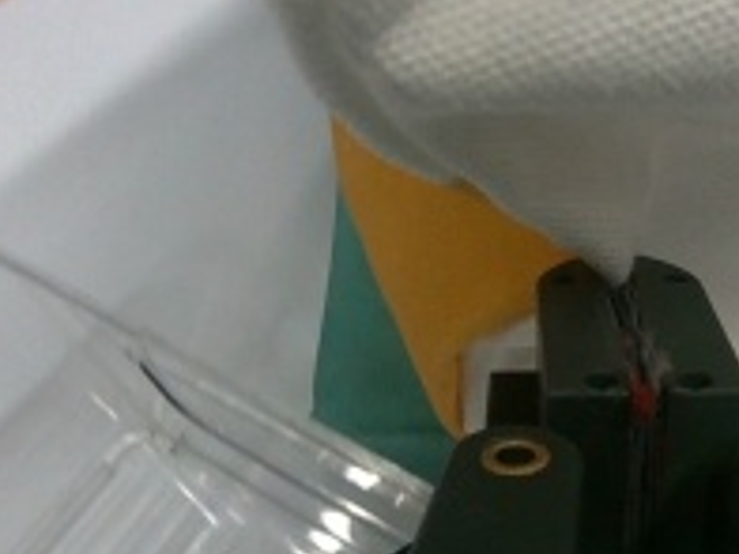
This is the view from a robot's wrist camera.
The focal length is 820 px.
which farther point (582, 314) or point (47, 390) ... point (47, 390)
Distance (point (213, 446), point (47, 390)) (m) ... 0.05
farther target (point (213, 446), point (77, 224)) ... point (77, 224)
distance from camera to point (182, 450) (m) ... 0.22
farther one between point (250, 65) and point (179, 525) ... point (250, 65)
Distance (point (582, 314), point (250, 65)) (m) ... 0.24
